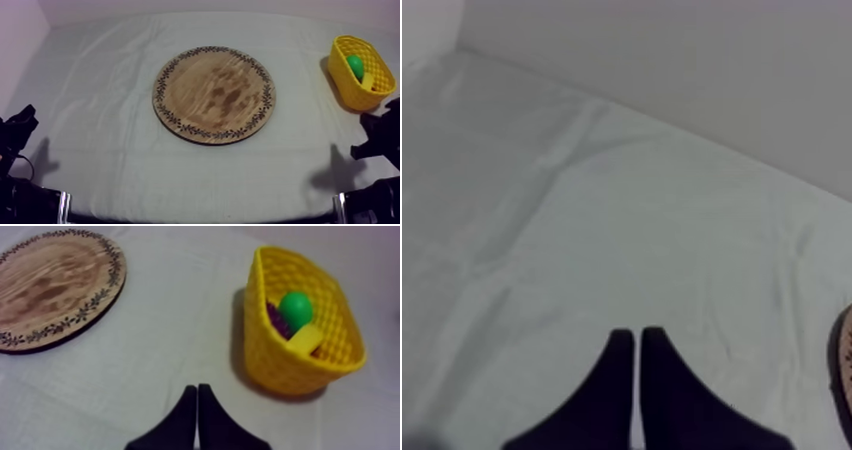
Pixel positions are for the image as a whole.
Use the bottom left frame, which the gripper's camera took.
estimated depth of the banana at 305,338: 0.34 meters.
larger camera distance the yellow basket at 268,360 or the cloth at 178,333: The cloth.
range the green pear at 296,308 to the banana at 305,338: 0.06 meters.
